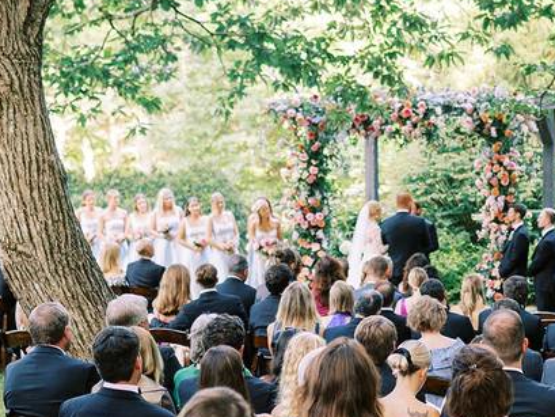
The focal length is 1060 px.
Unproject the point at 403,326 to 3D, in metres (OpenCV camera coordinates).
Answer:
(1.01, 0.95, 8.43)

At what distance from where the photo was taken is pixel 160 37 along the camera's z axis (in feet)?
36.3

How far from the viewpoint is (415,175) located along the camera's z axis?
1998 cm

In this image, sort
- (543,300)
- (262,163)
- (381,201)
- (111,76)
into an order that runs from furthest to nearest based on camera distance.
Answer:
(262,163) > (381,201) > (543,300) > (111,76)

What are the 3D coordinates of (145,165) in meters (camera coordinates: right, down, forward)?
(-3.91, -1.30, 32.41)

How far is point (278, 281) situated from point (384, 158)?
633 inches

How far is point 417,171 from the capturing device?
796 inches

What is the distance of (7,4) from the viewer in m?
6.48

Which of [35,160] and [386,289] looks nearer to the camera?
[35,160]

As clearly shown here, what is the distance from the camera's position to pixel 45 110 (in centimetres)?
670

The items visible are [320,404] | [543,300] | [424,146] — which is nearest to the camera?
[320,404]

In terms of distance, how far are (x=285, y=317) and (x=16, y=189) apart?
1.86m

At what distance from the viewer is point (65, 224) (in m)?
6.79

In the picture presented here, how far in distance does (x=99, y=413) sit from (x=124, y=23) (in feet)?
47.6

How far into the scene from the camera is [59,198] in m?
6.74

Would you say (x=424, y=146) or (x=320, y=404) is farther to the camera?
(x=424, y=146)

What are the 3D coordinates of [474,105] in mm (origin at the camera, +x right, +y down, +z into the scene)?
(2912, -1529, 15500)

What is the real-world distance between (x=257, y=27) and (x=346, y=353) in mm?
6777

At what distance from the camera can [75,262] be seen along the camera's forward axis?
6822mm

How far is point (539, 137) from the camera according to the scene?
16.5 meters

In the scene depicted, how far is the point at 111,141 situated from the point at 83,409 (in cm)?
2810

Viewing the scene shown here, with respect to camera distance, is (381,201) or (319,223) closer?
(319,223)

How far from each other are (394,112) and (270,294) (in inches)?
301
